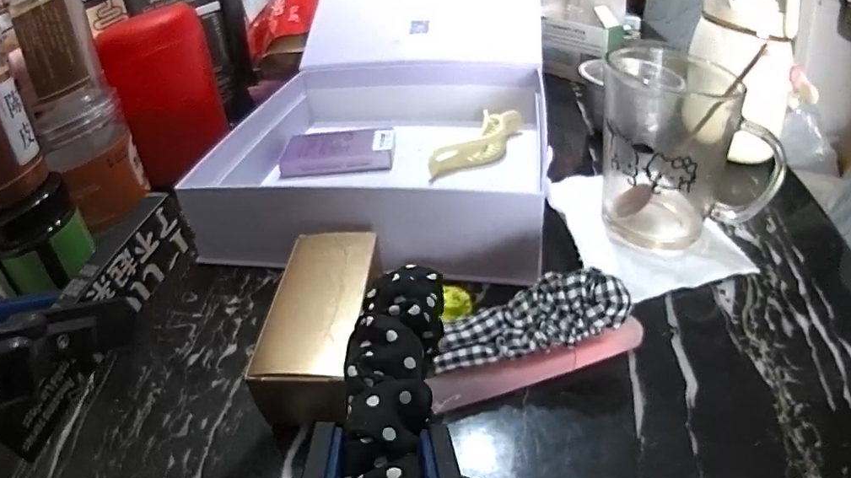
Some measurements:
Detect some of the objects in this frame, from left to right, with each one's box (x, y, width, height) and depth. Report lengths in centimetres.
- spice jar: [36, 84, 113, 149]; 32.4 cm
- red plastic container: [95, 3, 133, 186]; 36.3 cm
- gold box: [245, 233, 133, 192]; 20.6 cm
- small purple box: [278, 128, 117, 50]; 39.4 cm
- yellow hair clip: [428, 110, 95, 72]; 38.6 cm
- black white checkered scrunchie: [434, 268, 198, 105]; 21.4 cm
- glass mug: [579, 44, 207, 206]; 22.6 cm

